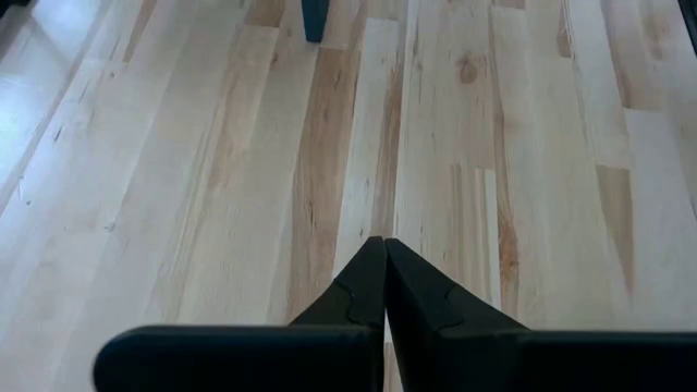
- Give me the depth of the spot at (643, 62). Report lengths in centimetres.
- Looks like 37.2 cm.
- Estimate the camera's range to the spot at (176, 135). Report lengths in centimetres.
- Maybe 31.3 cm.
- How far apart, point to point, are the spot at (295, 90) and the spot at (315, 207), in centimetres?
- The distance is about 12.1 cm.
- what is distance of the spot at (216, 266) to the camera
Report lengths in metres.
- Looks like 0.272 m.
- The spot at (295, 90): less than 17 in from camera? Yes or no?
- yes
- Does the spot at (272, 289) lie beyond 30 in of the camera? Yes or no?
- no
